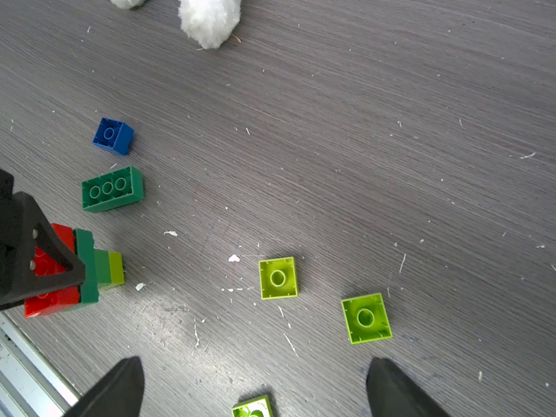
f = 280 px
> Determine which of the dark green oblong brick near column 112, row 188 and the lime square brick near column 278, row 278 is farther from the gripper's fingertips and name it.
The dark green oblong brick.
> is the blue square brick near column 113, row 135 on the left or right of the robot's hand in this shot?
Left.
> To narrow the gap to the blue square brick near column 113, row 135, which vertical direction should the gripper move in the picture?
Up.
